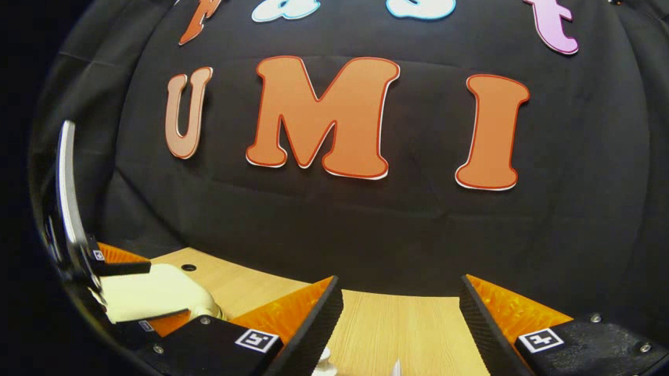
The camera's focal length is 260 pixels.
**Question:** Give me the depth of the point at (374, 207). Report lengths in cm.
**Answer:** 55.6 centimetres

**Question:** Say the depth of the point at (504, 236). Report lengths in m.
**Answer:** 0.497 metres

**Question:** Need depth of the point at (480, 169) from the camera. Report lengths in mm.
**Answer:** 479 millimetres

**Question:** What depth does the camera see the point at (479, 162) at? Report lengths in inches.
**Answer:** 18.8 inches

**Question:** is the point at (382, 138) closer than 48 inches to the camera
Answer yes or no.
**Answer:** Yes

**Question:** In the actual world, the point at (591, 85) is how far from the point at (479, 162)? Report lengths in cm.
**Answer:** 46.9 centimetres

